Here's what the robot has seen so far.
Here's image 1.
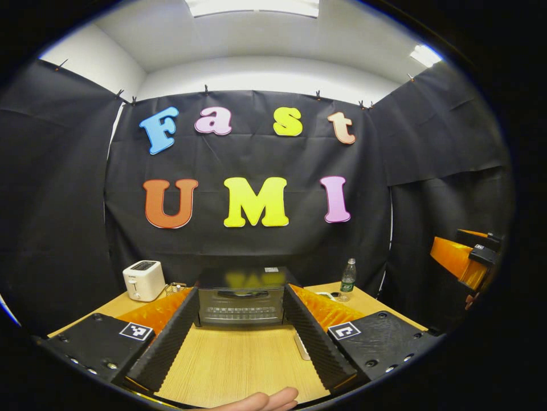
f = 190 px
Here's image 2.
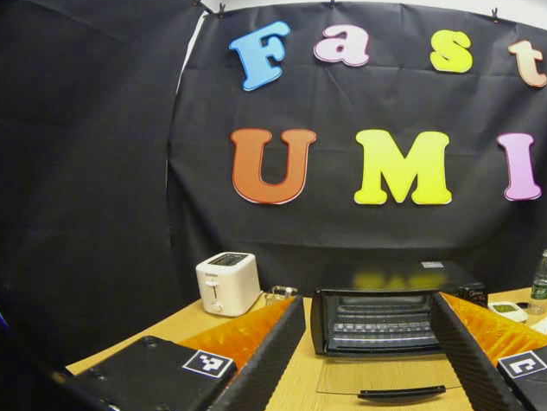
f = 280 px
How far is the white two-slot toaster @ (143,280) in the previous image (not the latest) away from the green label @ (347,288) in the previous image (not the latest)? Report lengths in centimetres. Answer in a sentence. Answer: They're about 78.3 cm apart.
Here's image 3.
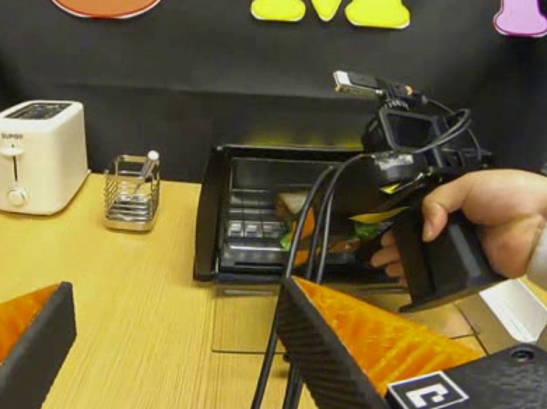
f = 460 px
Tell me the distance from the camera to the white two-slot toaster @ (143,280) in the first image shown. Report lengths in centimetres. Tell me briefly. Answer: Estimated at 48.9 cm.
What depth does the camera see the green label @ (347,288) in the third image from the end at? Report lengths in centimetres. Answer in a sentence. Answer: It's 60.6 cm away.
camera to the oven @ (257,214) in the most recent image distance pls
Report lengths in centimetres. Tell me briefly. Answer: Looks like 60.8 cm.
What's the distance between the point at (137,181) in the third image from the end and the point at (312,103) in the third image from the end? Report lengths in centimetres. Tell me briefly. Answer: Roughly 122.2 cm.
